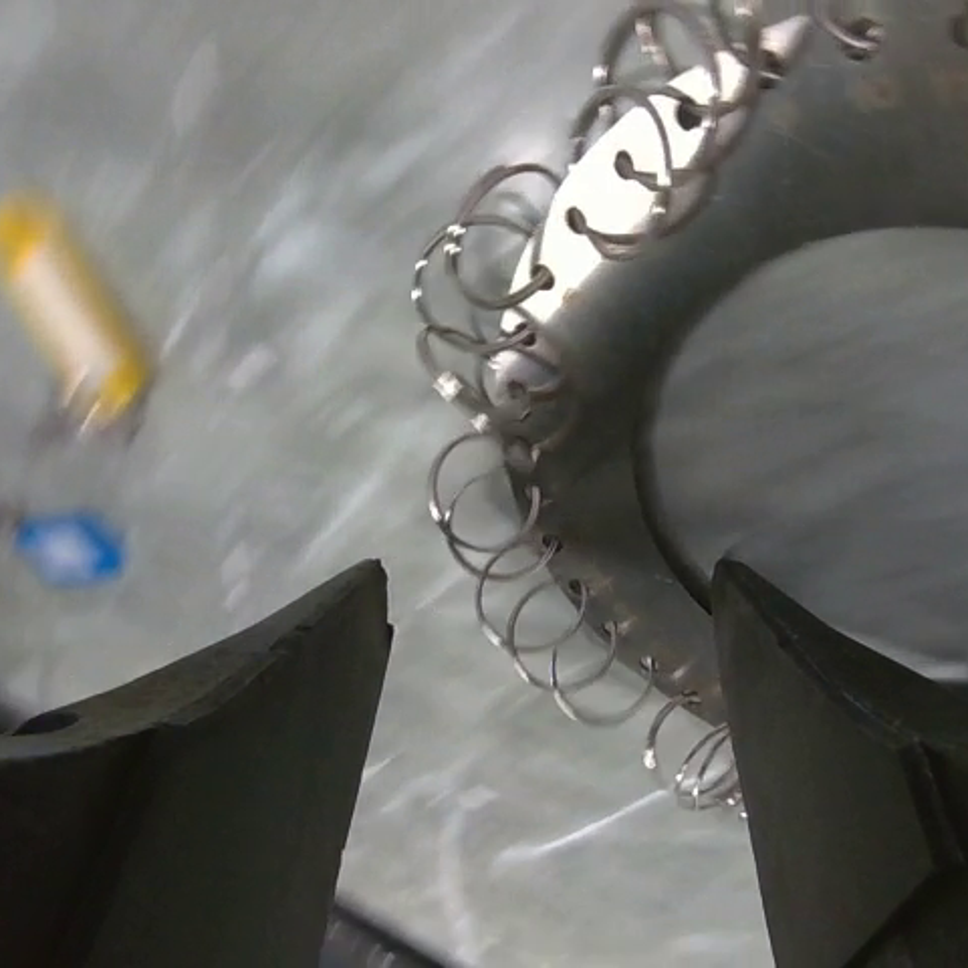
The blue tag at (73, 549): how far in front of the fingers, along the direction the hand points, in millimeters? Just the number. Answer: 58
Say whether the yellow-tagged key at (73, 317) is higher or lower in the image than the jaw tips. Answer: Higher.
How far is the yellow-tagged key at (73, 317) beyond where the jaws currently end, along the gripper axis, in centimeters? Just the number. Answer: 6.1
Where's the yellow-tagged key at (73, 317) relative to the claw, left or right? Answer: left
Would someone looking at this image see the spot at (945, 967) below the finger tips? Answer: Yes.
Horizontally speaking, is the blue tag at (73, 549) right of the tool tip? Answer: No.
